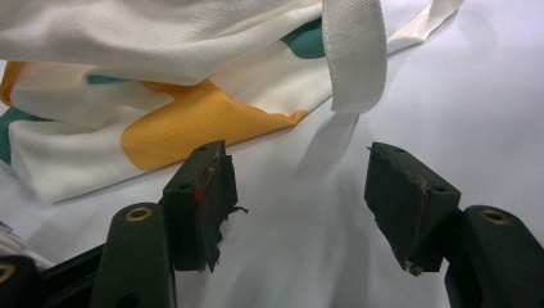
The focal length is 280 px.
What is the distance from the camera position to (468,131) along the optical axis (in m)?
0.152

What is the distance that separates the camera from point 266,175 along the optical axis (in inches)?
5.69

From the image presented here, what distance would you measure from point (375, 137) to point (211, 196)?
0.107 metres

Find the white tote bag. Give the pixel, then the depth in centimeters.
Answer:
[159, 39], 11.6 centimeters

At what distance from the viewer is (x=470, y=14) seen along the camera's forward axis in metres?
0.237

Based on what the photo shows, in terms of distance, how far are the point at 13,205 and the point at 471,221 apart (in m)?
0.200

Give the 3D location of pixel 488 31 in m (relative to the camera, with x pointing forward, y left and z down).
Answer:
(0.217, -0.170, -0.097)

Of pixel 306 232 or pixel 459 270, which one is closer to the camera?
pixel 459 270

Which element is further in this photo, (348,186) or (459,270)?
(348,186)

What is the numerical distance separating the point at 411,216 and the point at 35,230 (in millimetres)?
165

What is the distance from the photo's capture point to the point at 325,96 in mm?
174

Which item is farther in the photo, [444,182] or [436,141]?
[436,141]

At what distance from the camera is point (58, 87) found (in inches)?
5.63

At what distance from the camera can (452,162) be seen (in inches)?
5.52

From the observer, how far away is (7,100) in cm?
15.1

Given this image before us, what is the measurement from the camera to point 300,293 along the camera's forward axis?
0.107 m

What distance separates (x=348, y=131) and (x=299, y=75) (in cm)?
4.6

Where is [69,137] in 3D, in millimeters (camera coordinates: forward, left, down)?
(137, 100, -8)
